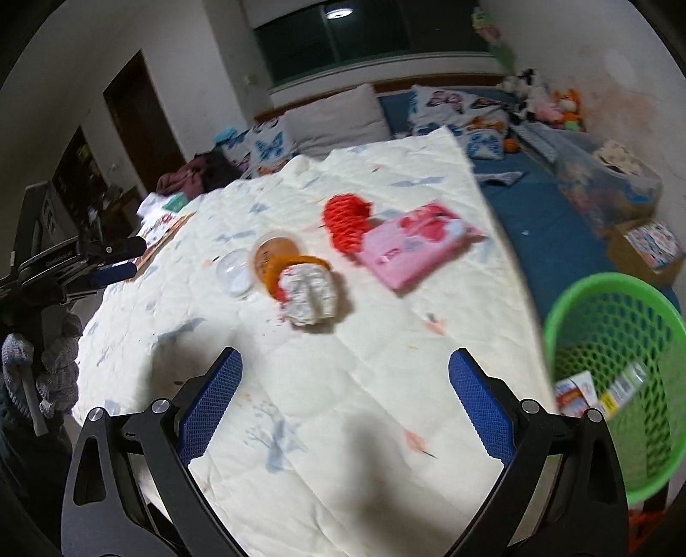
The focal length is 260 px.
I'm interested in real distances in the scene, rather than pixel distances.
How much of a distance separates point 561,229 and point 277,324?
859mm

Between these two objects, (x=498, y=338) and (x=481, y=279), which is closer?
(x=498, y=338)

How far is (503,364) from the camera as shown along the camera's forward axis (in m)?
0.157

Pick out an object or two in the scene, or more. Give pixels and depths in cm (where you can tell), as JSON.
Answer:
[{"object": "crumpled white wrapper", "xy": [309, 296], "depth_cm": 21.5}, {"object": "cardboard box", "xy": [648, 244]}, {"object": "plastic bin", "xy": [609, 180]}, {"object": "orange-rimmed cup", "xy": [277, 262], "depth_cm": 23.4}, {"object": "pink packet", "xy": [412, 251], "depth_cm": 23.7}, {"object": "green basket", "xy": [613, 373]}]

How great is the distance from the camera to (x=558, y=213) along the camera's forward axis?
67.1 cm

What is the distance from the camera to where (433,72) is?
5.184 feet

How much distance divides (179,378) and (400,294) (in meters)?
0.240

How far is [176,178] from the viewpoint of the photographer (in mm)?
1487

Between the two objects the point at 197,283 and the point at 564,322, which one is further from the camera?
the point at 197,283

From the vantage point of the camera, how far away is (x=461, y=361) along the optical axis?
3.82 inches

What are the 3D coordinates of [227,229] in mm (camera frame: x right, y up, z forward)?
(-220, 88, 451)

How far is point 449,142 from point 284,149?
1361 mm

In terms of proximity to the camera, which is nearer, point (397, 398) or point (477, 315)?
point (397, 398)

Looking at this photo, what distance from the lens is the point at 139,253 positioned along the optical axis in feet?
0.581

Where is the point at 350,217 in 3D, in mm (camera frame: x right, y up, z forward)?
(6, 64, 279)

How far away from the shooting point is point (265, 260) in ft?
0.823

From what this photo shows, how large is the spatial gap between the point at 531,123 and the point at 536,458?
1547 mm

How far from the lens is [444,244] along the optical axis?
234 millimetres
